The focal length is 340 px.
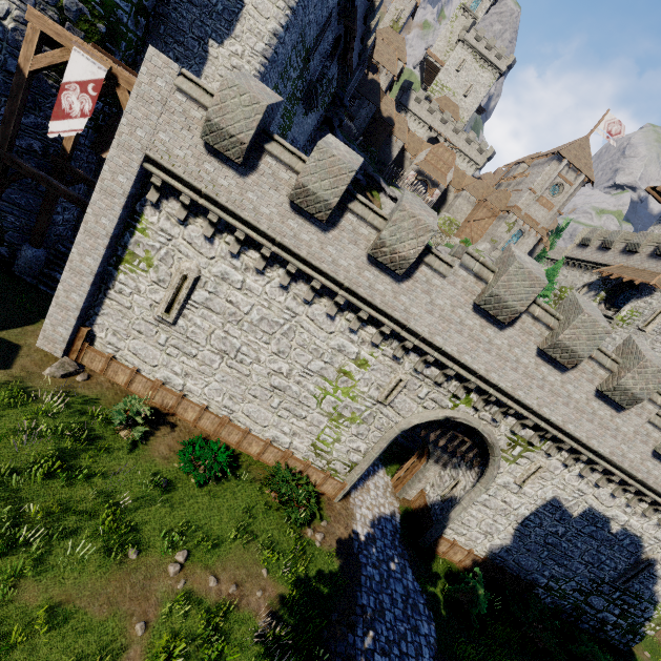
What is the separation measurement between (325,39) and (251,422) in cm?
2219

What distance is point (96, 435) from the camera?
36.1ft

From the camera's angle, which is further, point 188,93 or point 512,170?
point 512,170

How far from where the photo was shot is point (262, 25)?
14.4 meters

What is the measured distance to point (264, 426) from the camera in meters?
14.0

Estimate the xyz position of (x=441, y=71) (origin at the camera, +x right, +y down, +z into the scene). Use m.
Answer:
(21.34, -49.65, 65.00)

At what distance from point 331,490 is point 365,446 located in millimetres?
2690

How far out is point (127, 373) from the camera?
13.1 meters

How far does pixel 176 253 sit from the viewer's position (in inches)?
462

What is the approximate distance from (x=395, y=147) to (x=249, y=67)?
42.3 metres

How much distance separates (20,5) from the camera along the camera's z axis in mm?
11349

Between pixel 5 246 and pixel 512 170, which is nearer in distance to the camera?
pixel 5 246

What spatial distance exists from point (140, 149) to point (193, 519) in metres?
11.6

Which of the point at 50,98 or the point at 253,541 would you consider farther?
the point at 50,98

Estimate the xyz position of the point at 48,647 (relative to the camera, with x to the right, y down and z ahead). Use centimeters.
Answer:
(-578, 651, 683)

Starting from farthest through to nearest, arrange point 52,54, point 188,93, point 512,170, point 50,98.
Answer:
1. point 512,170
2. point 50,98
3. point 52,54
4. point 188,93

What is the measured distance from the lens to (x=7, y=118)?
35.8 ft

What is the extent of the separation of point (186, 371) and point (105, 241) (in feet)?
17.6

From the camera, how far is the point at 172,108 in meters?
9.84

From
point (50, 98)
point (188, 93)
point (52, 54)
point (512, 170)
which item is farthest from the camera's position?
point (512, 170)

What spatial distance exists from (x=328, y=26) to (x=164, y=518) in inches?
977

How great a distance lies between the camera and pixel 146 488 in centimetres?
1067

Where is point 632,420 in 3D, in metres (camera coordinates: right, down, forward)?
(11.65, 3.50, 13.06)
